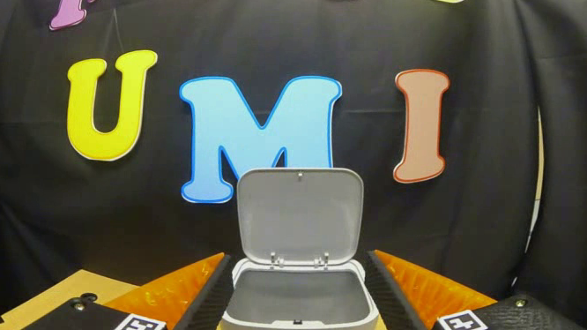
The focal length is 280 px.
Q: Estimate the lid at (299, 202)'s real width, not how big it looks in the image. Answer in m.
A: Somewhere near 0.186 m.
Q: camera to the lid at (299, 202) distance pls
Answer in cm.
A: Somewhere near 40.3 cm.
